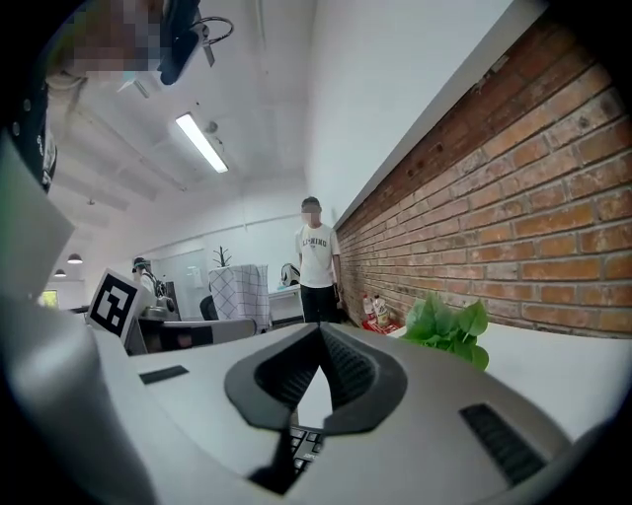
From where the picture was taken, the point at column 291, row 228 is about 10.3 feet away.
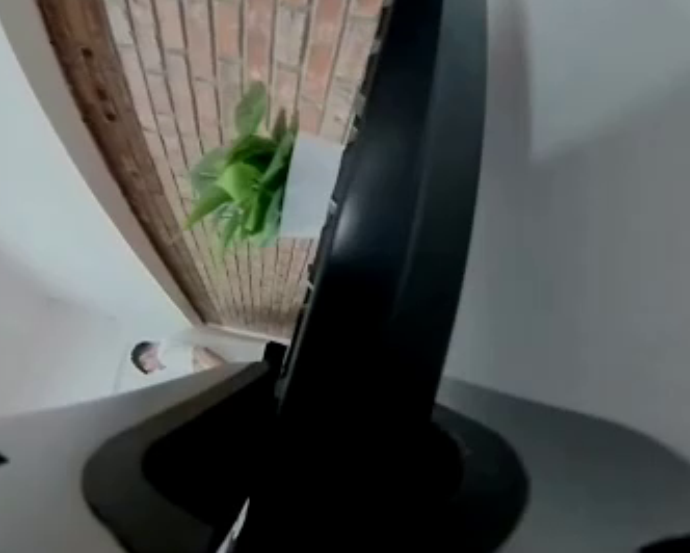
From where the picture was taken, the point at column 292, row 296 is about 5.6 feet away.
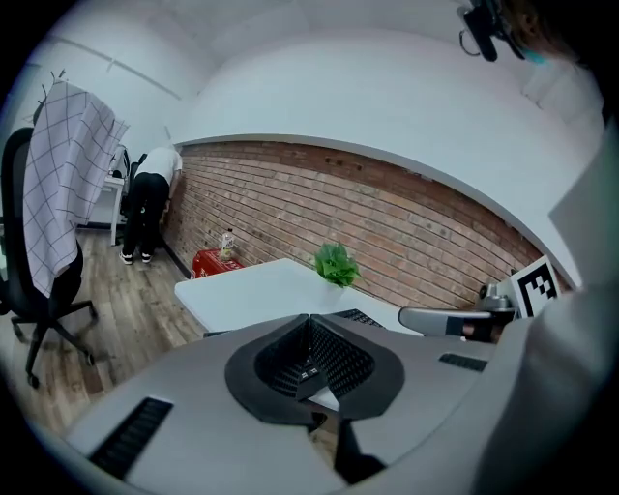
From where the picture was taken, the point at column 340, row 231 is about 2.5 feet away.
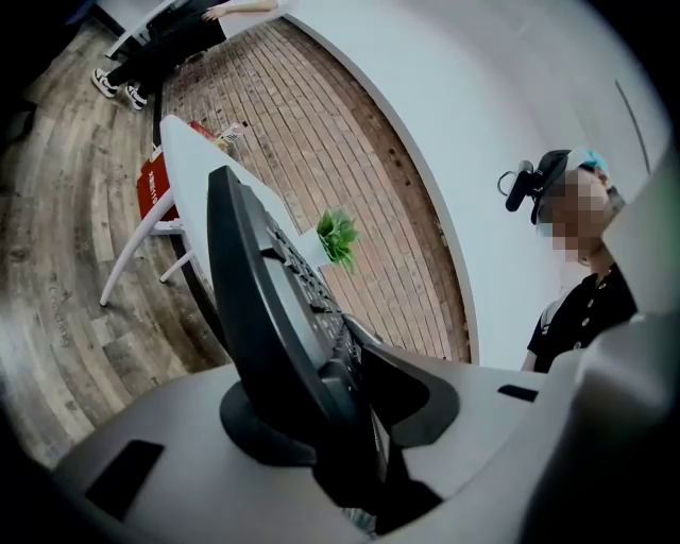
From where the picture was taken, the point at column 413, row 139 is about 1.9 feet away.
